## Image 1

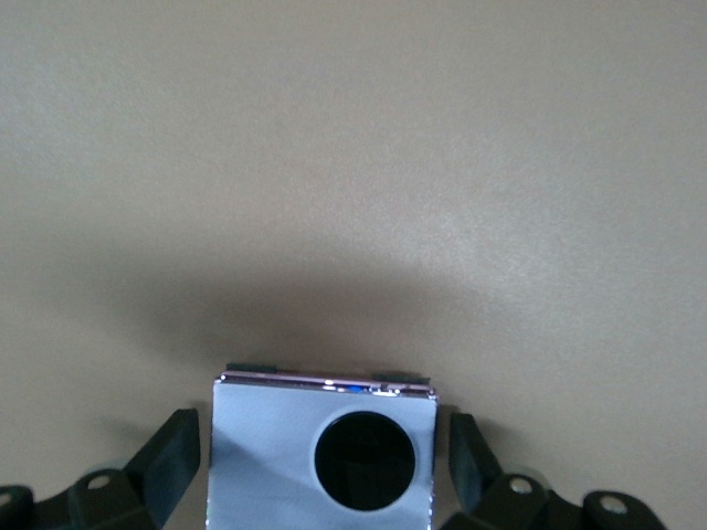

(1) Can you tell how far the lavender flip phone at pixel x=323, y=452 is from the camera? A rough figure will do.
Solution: 14 centimetres.
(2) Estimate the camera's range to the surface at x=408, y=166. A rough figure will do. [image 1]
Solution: 15 centimetres.
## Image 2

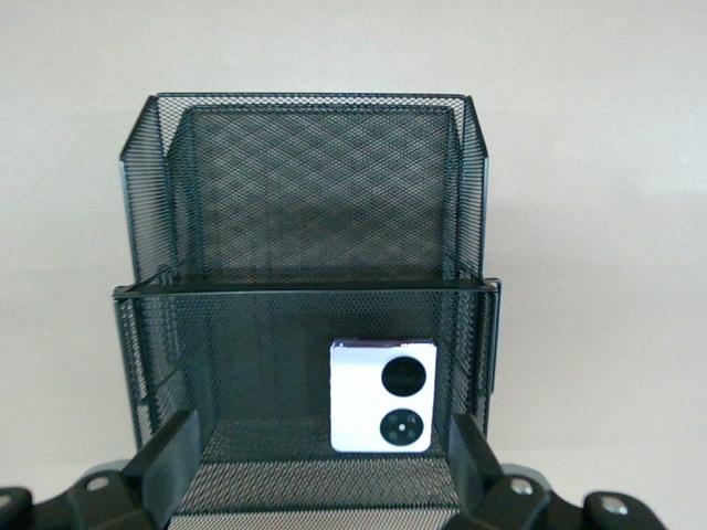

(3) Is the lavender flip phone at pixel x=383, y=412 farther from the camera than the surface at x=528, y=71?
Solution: No.
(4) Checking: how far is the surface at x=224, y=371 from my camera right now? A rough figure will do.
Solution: 44 centimetres.
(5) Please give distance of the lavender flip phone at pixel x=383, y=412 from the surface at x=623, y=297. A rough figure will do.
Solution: 31 centimetres.
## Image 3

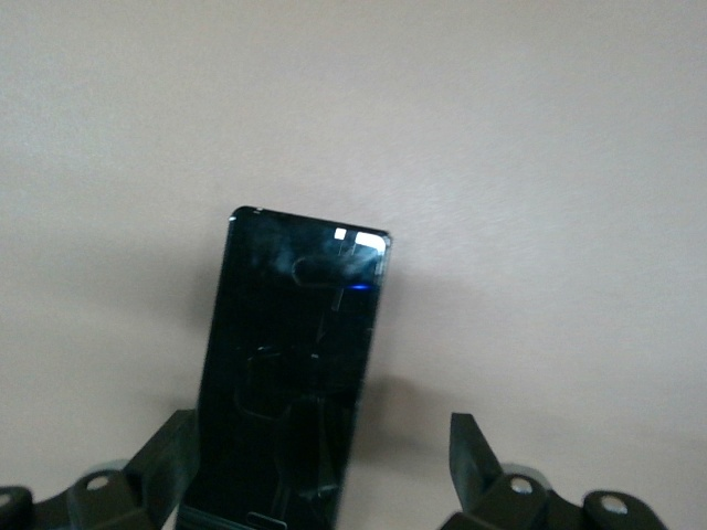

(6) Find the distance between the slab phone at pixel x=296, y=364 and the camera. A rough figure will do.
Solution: 18 centimetres.
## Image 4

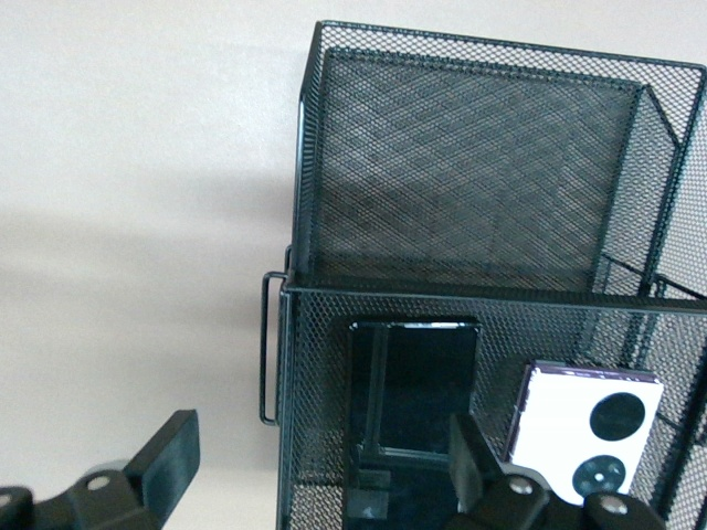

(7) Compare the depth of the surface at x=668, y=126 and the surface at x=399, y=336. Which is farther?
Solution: The surface at x=668, y=126.
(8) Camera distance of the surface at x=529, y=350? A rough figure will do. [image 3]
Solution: 20 centimetres.
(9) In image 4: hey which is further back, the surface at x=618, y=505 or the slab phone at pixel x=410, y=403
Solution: The slab phone at pixel x=410, y=403.
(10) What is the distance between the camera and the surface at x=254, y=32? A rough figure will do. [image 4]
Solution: 31 centimetres.
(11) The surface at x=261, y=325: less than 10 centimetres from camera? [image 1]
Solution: No.
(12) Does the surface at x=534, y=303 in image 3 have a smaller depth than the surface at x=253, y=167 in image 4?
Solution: Yes.
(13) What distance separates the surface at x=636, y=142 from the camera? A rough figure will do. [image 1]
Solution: 15 centimetres.
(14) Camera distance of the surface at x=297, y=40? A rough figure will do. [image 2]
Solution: 38 centimetres.
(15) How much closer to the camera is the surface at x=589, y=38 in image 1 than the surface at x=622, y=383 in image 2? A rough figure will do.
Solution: 32 centimetres.
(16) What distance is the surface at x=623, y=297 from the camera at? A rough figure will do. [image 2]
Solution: 45 centimetres.
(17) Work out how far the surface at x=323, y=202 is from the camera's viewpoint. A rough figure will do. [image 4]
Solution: 34 centimetres.
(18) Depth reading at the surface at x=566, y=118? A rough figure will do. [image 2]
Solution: 41 centimetres.
